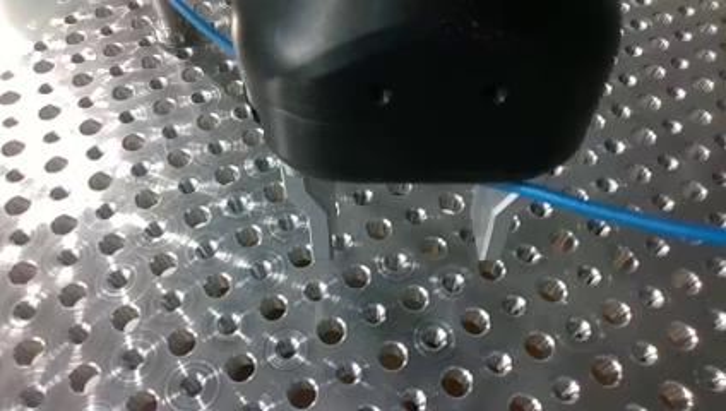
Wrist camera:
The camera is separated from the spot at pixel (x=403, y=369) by 155mm.
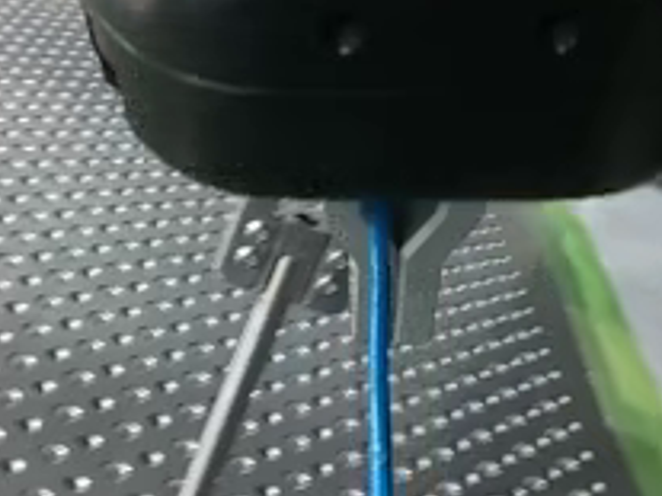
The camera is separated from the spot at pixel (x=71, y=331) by 356mm.
